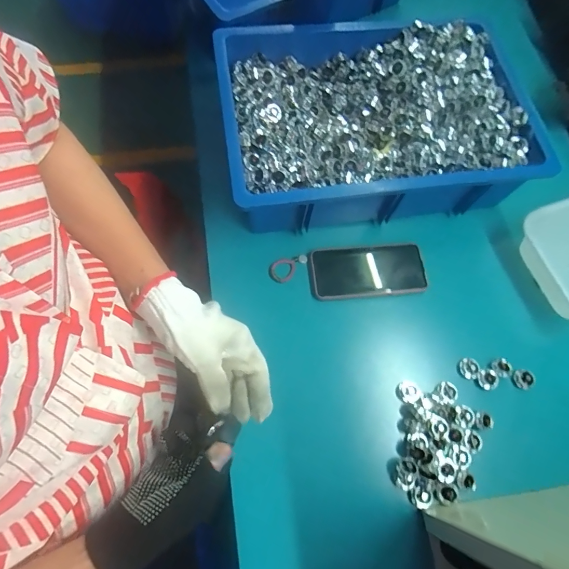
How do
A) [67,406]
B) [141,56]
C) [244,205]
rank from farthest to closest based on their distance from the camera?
[141,56] > [244,205] > [67,406]

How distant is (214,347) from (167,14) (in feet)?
5.828

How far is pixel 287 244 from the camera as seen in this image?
60.7 centimetres

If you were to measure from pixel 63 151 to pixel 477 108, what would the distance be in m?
0.582

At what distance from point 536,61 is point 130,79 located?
1.674 meters

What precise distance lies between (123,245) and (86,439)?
16.5 cm

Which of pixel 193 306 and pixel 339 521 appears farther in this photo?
pixel 339 521

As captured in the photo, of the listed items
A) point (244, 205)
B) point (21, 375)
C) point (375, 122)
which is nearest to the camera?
point (21, 375)

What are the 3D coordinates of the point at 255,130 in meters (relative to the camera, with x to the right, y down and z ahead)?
(-0.042, -0.225, 0.546)

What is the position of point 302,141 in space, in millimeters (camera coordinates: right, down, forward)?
(27, -207, 542)

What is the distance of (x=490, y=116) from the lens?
0.581 metres

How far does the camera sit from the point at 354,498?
1.597ft

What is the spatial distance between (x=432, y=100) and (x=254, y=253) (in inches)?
14.89

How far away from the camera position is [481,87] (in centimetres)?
60.4

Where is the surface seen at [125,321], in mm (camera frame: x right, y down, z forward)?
(-144, 33, 340)

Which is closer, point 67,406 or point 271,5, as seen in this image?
point 67,406

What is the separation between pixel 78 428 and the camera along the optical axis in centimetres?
27.6

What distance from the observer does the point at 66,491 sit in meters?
0.281

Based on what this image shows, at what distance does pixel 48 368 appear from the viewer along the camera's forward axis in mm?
234

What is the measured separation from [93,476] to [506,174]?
59.9 cm

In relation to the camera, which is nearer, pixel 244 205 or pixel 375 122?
pixel 244 205

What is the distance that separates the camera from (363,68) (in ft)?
2.095

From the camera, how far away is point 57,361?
24.0 cm
